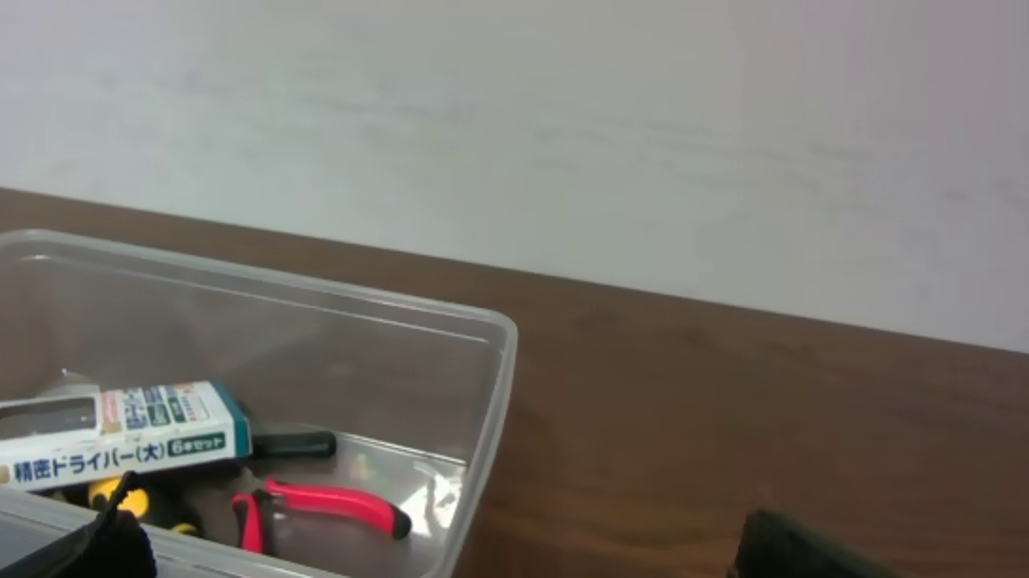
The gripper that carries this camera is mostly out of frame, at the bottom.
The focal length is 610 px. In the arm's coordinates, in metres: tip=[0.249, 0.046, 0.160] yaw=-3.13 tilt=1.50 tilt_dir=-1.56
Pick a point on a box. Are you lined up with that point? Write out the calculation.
Box: at (38, 312)
Where the gripper would land, going straight down: below the image
Error right in the image ≈ -0.249 m
Error up in the image ≈ 0.276 m
Image right, in the arm's axes = (cos(yaw), sin(yaw)) = (cos(-3.13), sin(-3.13)) = (-1.000, -0.012)
Image up, in the arm's axes = (-sin(yaw), cos(yaw)) = (0.012, -1.000)
Move = error right × image right + error up × image up = -0.249 × (-1.000, -0.012) + 0.276 × (0.012, -1.000) = (0.252, -0.273) m
Goal = tip + move = (0.249, 0.046) + (0.252, -0.273) = (0.501, -0.227) m
Distance to move = √(0.252² + (-0.273)²) = 0.372 m
Lined up (within 0.02 m)? 0.372 ≥ 0.02, so no
